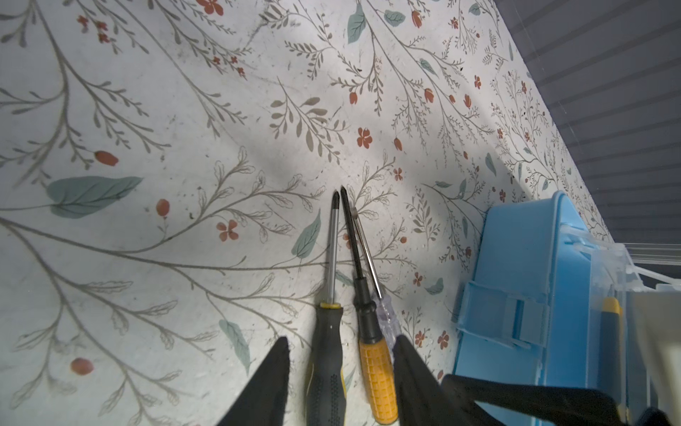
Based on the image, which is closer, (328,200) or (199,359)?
(199,359)

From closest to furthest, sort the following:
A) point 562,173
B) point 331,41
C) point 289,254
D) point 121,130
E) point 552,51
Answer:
1. point 121,130
2. point 289,254
3. point 331,41
4. point 552,51
5. point 562,173

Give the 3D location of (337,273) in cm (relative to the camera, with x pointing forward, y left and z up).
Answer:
(17.8, 0.3, -4.2)

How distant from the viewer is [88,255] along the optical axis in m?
0.108

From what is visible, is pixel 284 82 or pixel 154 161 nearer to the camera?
pixel 154 161

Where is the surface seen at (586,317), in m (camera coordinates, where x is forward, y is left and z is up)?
(0.255, -0.263, -0.105)

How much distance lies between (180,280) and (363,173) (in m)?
0.141

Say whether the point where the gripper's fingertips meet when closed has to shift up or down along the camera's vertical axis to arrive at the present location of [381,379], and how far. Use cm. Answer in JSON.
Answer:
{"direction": "down", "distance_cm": 5.8}

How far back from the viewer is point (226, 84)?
14.5 cm

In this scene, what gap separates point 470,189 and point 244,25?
10.44 inches

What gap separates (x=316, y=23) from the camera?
18.2cm

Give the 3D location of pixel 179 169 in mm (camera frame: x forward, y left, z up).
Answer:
(129, 87, 22)

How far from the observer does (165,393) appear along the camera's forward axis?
0.393ft

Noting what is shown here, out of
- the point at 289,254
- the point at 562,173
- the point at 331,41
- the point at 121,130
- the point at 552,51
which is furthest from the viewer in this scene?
the point at 562,173

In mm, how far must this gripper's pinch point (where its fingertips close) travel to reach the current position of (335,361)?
67

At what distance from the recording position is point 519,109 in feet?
1.223

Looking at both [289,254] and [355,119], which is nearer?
[289,254]

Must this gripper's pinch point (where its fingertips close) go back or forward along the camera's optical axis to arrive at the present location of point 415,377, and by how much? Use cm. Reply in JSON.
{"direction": "back", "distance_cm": 2.2}

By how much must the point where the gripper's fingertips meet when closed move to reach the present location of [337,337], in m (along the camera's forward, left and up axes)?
(0.062, 0.001, -0.025)

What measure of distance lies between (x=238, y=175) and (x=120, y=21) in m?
0.088

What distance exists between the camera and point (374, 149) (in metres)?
0.206

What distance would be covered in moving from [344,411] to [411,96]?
0.816ft

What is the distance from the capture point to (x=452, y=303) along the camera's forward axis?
9.78 inches

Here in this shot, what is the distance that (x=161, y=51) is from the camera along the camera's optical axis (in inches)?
5.06

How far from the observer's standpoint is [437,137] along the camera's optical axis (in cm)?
25.5

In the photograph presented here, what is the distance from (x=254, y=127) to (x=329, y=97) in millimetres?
65

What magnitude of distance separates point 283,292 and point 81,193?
109mm
